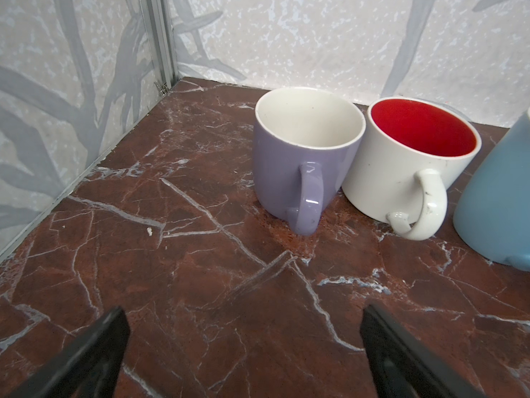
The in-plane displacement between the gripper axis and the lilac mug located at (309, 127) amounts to 66 millimetres to the right and 26 millimetres up.
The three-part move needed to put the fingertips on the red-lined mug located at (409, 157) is 122 millimetres to the right, 23 millimetres up and 102 millimetres forward.
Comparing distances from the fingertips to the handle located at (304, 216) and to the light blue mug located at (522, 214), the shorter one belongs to the handle.
